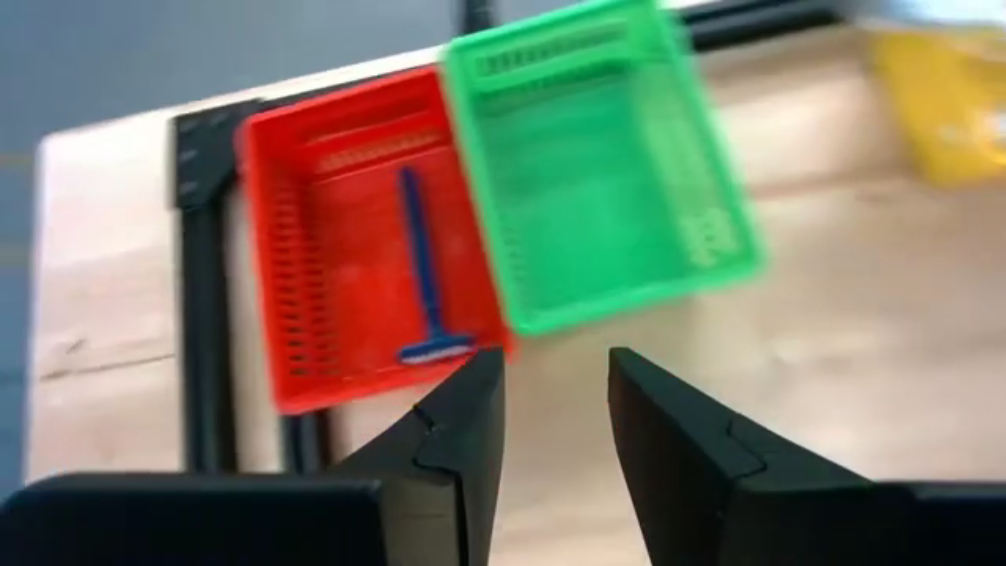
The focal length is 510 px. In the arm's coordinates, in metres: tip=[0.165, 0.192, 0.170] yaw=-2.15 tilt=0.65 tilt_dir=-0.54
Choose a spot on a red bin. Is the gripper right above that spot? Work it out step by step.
Red bin: pixel (340, 250)
Spot straight below the gripper: (538, 418)
Offset right in the picture ≈ -0.114 m
Offset up in the picture ≈ 0.095 m
Picture right, in the arm's axes = (cos(yaw), sin(yaw)) = (cos(-2.15), sin(-2.15)) = (-0.547, -0.837)
Picture up, in the arm's axes = (-sin(yaw), cos(yaw)) = (0.837, -0.547)
Move = offset right × picture right + offset up × picture up = -0.114 × (-0.547, -0.837) + 0.095 × (0.837, -0.547) = (0.142, 0.043) m
Goal = tip + move = (0.165, 0.192) + (0.142, 0.043) = (0.307, 0.235) m
Length of the move = √(0.142² + 0.043²) = 0.148 m
Lined up (within 0.02 m)? 0.148 ≥ 0.02, so no
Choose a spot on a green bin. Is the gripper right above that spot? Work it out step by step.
Green bin: pixel (605, 173)
Spot straight below the gripper: (538, 418)
Offset right in the picture ≈ 0.040 m
Offset up in the picture ≈ 0.134 m
Picture right, in the arm's axes = (cos(yaw), sin(yaw)) = (cos(-2.15), sin(-2.15)) = (-0.547, -0.837)
Picture up, in the arm's axes = (-sin(yaw), cos(yaw)) = (0.837, -0.547)
Move = offset right × picture right + offset up × picture up = 0.040 × (-0.547, -0.837) + 0.134 × (0.837, -0.547) = (0.090, -0.107) m
Goal = tip + move = (0.165, 0.192) + (0.090, -0.107) = (0.255, 0.085) m
Length of the move = √(0.090² + (-0.107)²) = 0.140 m
Lined up (within 0.02 m)? 0.140 ≥ 0.02, so no
